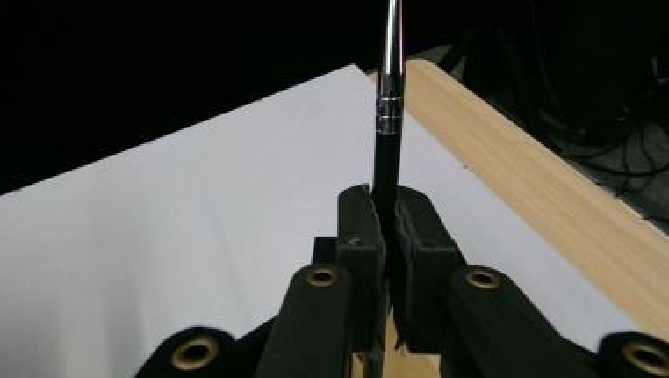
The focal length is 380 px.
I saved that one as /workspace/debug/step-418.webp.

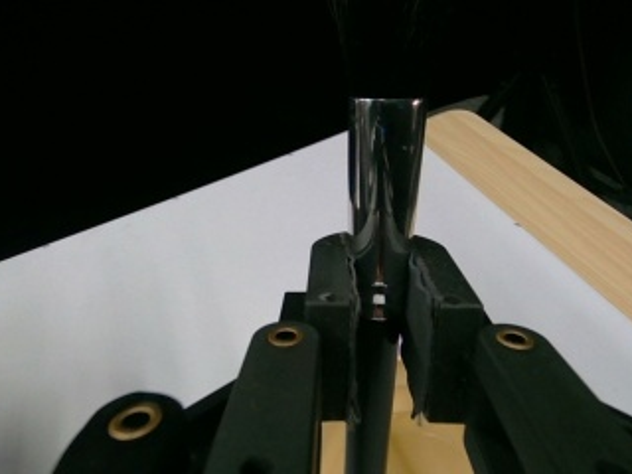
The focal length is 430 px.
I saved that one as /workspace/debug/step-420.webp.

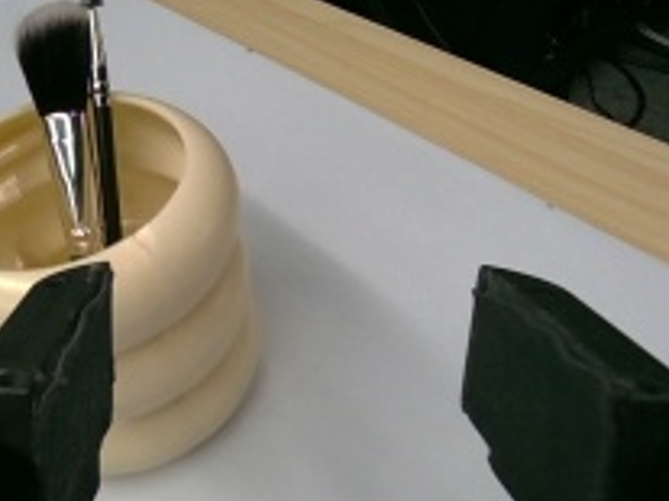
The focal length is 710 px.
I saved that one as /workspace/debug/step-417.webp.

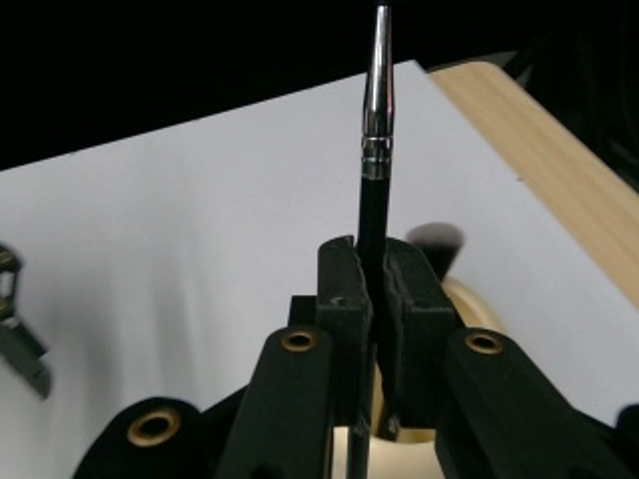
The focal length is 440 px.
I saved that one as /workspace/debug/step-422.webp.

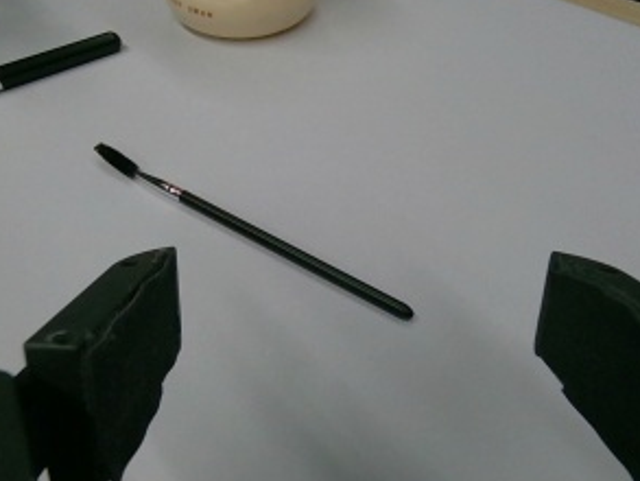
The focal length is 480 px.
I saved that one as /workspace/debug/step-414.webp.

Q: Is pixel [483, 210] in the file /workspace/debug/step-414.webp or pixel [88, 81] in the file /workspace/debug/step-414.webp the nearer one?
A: pixel [483, 210] in the file /workspace/debug/step-414.webp
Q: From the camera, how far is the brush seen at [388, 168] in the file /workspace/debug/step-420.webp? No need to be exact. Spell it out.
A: eighty-three millimetres
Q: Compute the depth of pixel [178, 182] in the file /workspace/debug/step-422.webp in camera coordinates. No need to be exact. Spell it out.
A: three hundred ninety-six millimetres
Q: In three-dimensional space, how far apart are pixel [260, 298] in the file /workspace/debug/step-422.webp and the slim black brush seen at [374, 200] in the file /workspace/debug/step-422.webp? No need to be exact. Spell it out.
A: two hundred thirty-nine millimetres
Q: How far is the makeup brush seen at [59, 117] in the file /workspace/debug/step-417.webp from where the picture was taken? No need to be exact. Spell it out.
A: two hundred eight millimetres
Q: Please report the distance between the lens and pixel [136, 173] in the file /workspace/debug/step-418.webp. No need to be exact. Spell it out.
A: three hundred seventy-five millimetres
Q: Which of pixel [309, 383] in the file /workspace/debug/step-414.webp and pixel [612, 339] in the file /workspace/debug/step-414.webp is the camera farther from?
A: pixel [309, 383] in the file /workspace/debug/step-414.webp
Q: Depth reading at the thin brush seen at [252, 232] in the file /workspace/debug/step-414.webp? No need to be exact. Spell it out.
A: two hundred five millimetres
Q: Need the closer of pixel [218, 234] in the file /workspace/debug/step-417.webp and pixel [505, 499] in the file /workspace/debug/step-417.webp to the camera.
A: pixel [218, 234] in the file /workspace/debug/step-417.webp
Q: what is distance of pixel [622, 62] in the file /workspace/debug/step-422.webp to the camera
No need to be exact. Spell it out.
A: one thousand one hundred eighteen millimetres
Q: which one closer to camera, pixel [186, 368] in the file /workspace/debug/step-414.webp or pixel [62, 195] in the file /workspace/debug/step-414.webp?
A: pixel [186, 368] in the file /workspace/debug/step-414.webp
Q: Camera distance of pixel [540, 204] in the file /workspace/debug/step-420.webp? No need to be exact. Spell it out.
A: three hundred seventy-seven millimetres
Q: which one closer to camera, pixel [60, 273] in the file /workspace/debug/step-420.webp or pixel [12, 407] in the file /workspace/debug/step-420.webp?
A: pixel [12, 407] in the file /workspace/debug/step-420.webp
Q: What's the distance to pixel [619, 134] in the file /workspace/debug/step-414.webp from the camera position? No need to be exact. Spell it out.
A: two hundred fifty millimetres
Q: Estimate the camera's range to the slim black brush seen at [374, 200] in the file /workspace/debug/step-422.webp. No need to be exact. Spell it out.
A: ninety-three millimetres
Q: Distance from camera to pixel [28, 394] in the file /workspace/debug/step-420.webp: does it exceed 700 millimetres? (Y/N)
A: N
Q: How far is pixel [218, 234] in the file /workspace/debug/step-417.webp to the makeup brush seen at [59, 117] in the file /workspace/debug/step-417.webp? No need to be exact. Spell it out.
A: sixty-five millimetres
